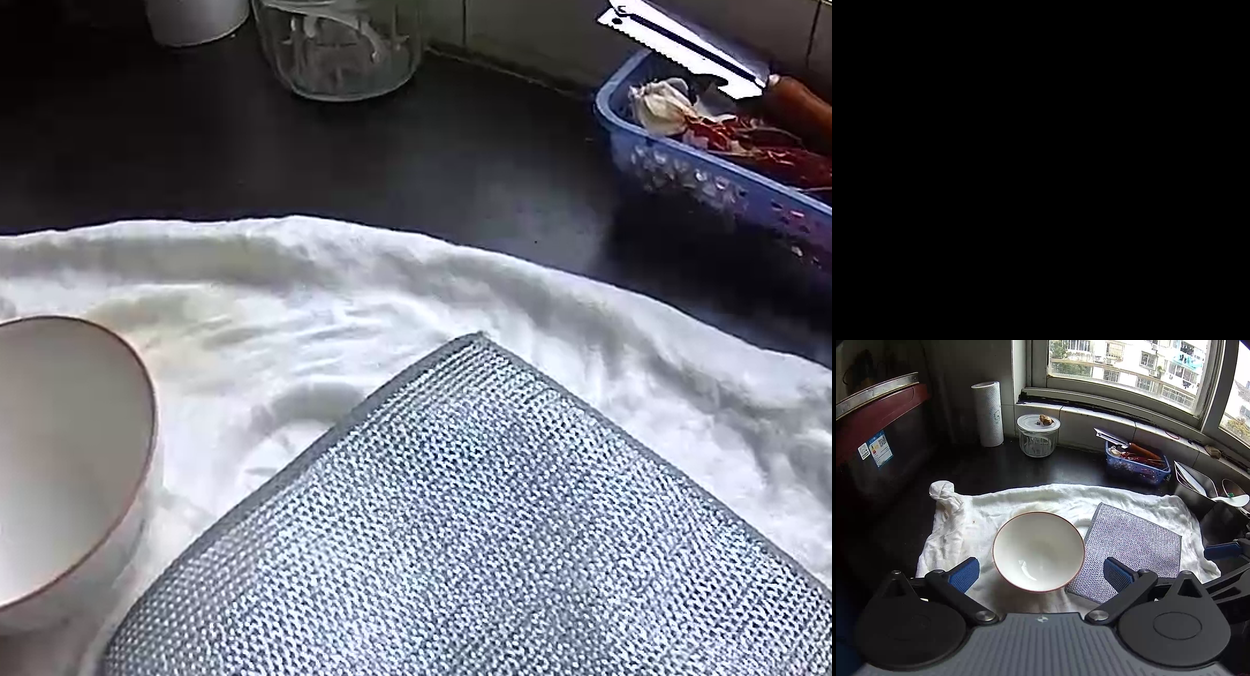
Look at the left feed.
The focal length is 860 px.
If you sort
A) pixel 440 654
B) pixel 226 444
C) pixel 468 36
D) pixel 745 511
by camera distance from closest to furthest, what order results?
1. pixel 440 654
2. pixel 745 511
3. pixel 226 444
4. pixel 468 36

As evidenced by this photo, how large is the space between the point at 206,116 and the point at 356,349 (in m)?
0.210

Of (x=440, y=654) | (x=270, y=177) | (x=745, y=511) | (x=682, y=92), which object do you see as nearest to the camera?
(x=440, y=654)

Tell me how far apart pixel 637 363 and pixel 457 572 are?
4.40 inches

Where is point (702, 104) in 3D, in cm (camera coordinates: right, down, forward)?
(13.2, -11.4, 38.0)

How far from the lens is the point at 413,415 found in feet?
1.015

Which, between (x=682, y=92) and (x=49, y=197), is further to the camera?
(x=49, y=197)

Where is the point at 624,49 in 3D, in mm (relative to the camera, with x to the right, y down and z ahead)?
(109, -158, 435)

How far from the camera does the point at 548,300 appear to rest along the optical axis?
0.342 meters

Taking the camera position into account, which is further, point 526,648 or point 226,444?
point 226,444

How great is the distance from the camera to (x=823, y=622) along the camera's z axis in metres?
0.247

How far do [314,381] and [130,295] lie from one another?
0.324 ft

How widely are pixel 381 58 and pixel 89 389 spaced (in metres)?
0.253

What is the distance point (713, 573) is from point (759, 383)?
0.082 m

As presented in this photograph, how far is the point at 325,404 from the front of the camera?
320 millimetres

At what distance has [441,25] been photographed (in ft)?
1.644

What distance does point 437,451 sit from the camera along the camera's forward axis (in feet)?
0.980

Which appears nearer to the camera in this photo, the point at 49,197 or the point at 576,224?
the point at 576,224

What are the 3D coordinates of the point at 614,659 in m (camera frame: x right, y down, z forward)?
(0.061, 0.096, 0.243)

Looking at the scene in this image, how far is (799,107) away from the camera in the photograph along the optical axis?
0.361 meters

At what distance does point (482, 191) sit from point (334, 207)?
70 mm

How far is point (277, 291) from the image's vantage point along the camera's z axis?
0.363 metres

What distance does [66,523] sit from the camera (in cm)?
26.6
